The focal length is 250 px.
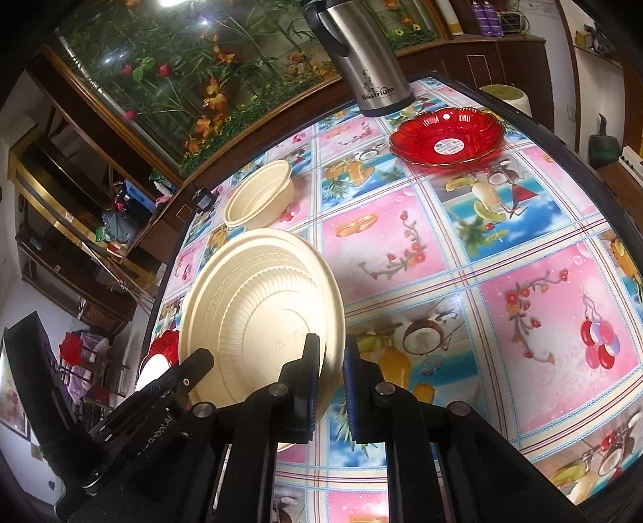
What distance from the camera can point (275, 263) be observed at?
18.0 cm

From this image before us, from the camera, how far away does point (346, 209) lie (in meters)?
0.311

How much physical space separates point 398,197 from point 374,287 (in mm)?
120

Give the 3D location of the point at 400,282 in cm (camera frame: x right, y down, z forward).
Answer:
(6.7, 0.5, 22.1)

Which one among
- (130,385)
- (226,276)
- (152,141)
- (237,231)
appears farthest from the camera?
(130,385)

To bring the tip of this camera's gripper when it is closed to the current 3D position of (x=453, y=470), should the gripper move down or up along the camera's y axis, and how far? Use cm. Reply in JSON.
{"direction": "down", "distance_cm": 1.8}

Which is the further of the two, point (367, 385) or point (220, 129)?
point (220, 129)

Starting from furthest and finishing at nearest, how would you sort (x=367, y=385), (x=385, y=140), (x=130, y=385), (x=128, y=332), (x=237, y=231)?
(x=128, y=332) > (x=130, y=385) > (x=237, y=231) > (x=385, y=140) > (x=367, y=385)

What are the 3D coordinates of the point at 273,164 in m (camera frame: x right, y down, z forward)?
(-0.099, -0.203, 0.406)

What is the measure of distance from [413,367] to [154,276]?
2419mm

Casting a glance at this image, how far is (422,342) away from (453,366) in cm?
3.3

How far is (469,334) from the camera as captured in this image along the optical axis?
0.164m

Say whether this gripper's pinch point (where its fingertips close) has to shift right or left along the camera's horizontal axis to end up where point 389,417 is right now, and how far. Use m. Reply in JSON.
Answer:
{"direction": "right", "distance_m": 0.018}

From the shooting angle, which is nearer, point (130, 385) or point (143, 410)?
point (143, 410)

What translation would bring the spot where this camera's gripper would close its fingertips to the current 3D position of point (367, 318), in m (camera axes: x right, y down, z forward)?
(0.035, 0.001, 0.089)

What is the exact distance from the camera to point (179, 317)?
408 mm

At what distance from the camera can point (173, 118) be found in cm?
102.9

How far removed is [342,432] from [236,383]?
9.3cm

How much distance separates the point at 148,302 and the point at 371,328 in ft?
8.560

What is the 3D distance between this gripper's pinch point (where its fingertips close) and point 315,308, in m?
0.043

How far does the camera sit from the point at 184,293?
17.41 inches

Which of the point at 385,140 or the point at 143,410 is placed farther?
the point at 385,140

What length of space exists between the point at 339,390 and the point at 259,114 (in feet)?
4.527

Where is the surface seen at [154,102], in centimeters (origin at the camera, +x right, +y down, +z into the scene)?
(-101.7, -101.8, 89.7)

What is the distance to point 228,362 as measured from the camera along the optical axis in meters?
0.182

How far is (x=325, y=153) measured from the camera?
431 millimetres

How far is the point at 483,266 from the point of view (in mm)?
184
